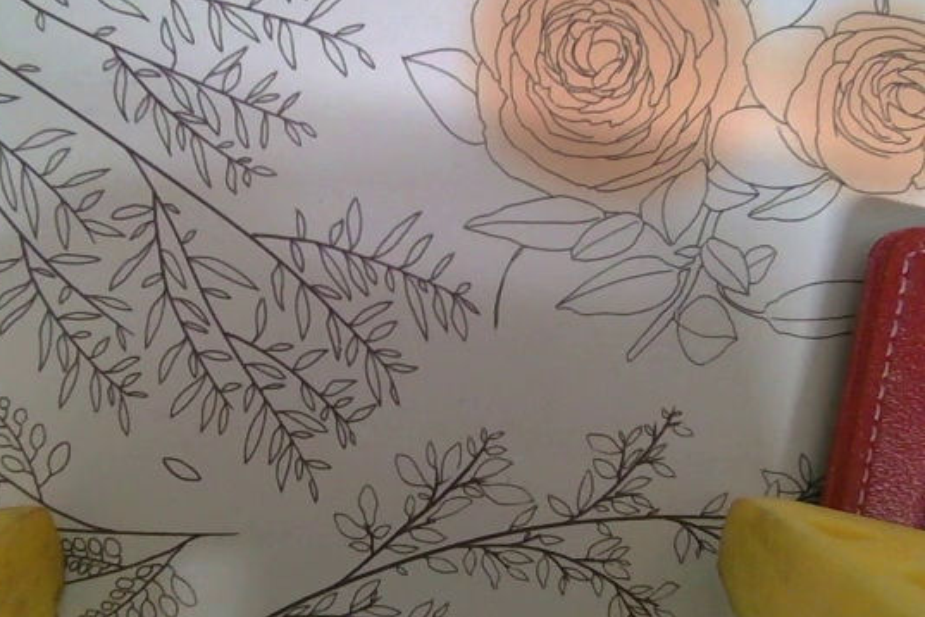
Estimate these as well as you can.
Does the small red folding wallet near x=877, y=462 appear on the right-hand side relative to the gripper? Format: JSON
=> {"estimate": true}
